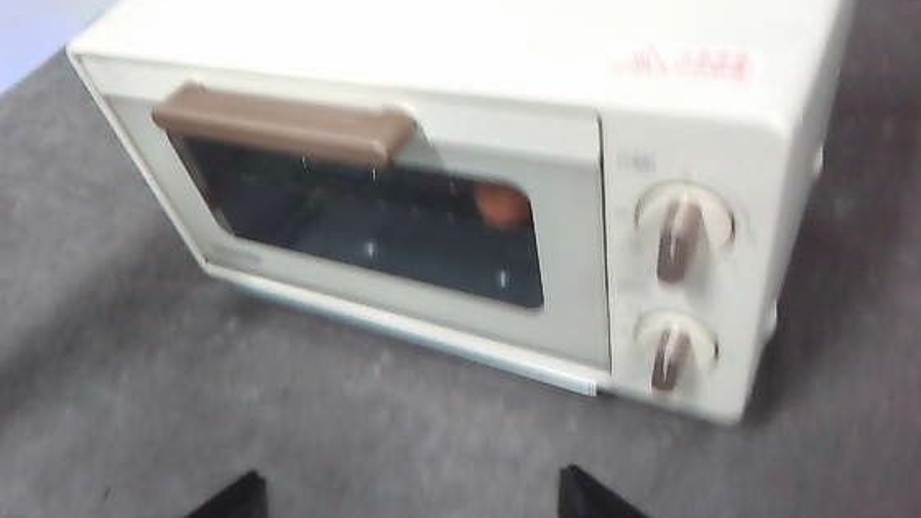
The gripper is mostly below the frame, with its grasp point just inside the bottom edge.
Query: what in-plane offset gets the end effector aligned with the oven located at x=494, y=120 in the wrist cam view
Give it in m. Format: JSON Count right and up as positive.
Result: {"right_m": 0.034, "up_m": 0.037}
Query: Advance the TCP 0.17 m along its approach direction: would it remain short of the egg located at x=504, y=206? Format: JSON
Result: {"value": true}
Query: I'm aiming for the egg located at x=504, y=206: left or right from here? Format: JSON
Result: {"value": "right"}
